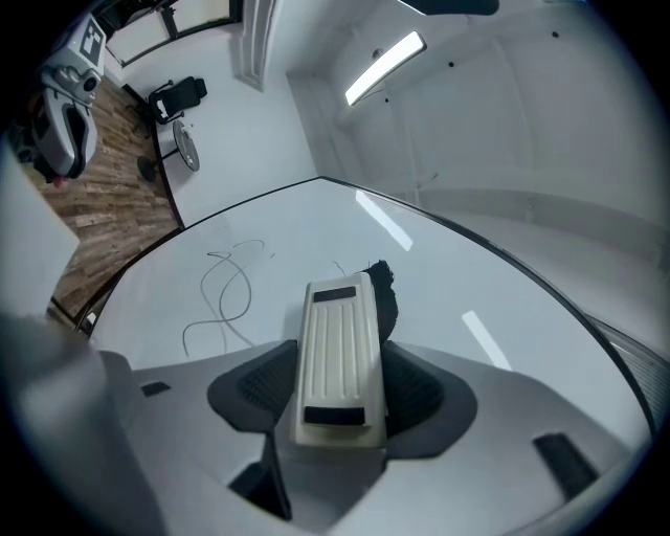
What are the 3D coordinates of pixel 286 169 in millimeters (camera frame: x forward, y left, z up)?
(2277, 853, 1613)

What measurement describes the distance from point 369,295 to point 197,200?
2.966m

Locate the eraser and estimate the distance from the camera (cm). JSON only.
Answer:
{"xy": [337, 325], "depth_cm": 9.6}

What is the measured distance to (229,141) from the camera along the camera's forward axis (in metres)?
1.733

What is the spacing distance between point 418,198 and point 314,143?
1966 millimetres

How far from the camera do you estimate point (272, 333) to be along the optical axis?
0.430 feet

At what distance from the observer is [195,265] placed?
238mm

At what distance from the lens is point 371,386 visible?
71 millimetres

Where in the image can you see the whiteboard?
[493, 315]

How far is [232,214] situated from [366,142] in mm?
2723

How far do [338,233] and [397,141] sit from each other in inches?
94.07

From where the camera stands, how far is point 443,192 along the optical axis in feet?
5.258

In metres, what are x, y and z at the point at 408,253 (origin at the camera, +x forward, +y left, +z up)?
(0.184, -0.086, 0.017)

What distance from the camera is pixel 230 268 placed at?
0.212 metres

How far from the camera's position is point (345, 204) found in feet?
1.046

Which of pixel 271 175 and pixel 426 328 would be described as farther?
pixel 271 175

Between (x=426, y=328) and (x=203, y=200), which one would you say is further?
(x=203, y=200)

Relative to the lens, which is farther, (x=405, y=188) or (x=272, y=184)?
(x=272, y=184)

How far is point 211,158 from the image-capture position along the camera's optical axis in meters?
1.707
